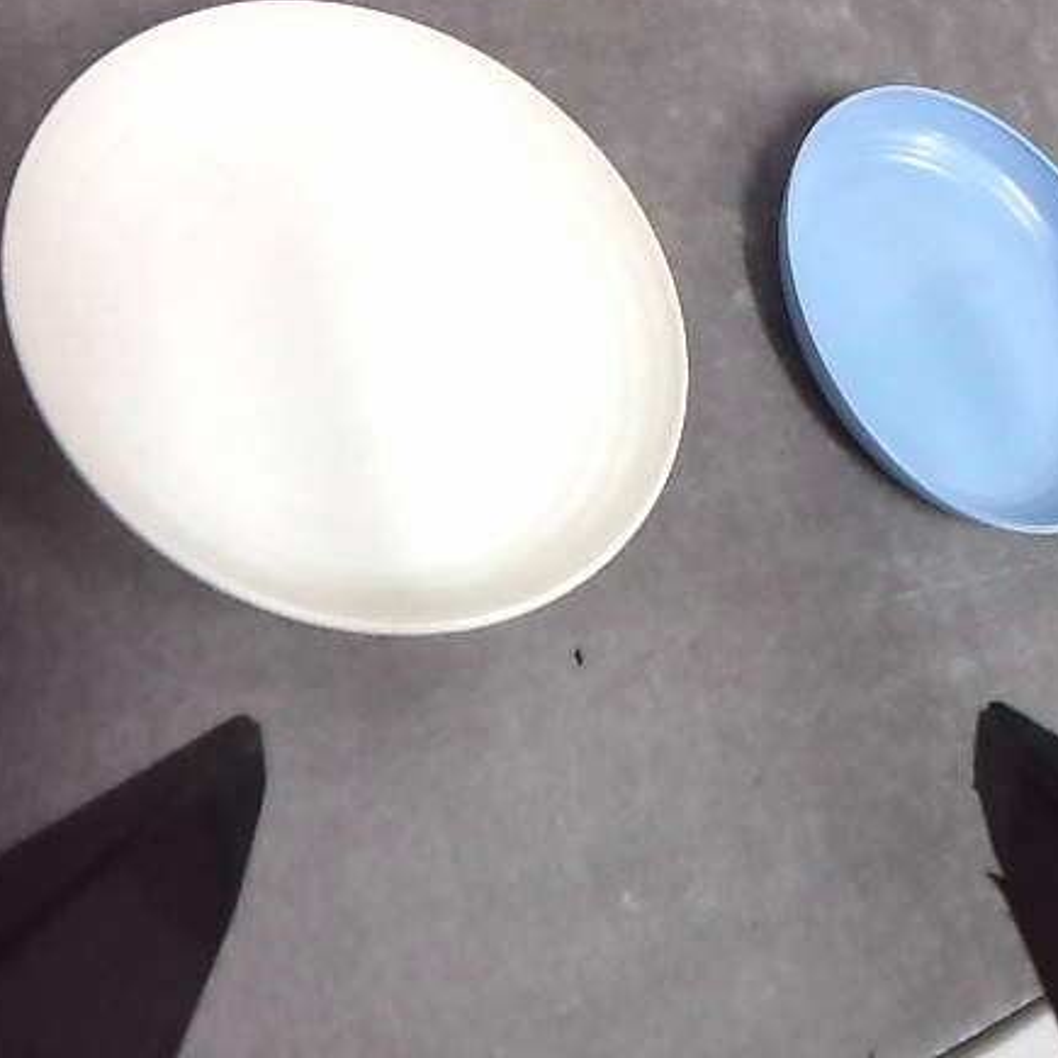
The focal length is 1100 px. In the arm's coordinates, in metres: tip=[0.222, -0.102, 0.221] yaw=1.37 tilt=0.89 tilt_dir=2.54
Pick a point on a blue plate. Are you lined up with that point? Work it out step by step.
Blue plate: pixel (964, 310)
Going straight down, the gripper lands at: (289, 893)
Offset right in the image ≈ 0.255 m
Offset up in the image ≈ 0.247 m
Image right, in the arm's axes = (cos(yaw), sin(yaw)) = (cos(1.37), sin(1.37)) = (0.199, 0.980)
Image up, in the arm's axes = (-sin(yaw), cos(yaw)) = (-0.980, 0.199)
Move = offset right × image right + offset up × image up = 0.255 × (0.199, 0.980) + 0.247 × (-0.980, 0.199) = (-0.191, 0.299) m
Goal = tip + move = (0.222, -0.102) + (-0.191, 0.299) = (0.031, 0.197) m
Length of the move = √((-0.191)² + 0.299²) = 0.355 m
Lined up (within 0.02 m)? 0.355 ≥ 0.02, so no
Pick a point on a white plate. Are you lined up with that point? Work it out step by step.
White plate: pixel (344, 310)
Going straight down, the gripper lands at: (289, 893)
Offset right in the image ≈ -0.008 m, ignoring height (the point only appears right of the landing spot because of the viewpoint)
Offset up in the image ≈ 0.170 m
Image right, in the arm's axes = (cos(yaw), sin(yaw)) = (cos(1.37), sin(1.37)) = (0.199, 0.980)
Image up, in the arm's axes = (-sin(yaw), cos(yaw)) = (-0.980, 0.199)
Move = offset right × image right + offset up × image up = -0.008 × (0.199, 0.980) + 0.170 × (-0.980, 0.199) = (-0.168, 0.026) m
Goal = tip + move = (0.222, -0.102) + (-0.168, 0.026) = (0.054, -0.076) m
Length of the move = √((-0.168)² + 0.026²) = 0.170 m
Lined up (within 0.02 m)? 0.170 ≥ 0.02, so no
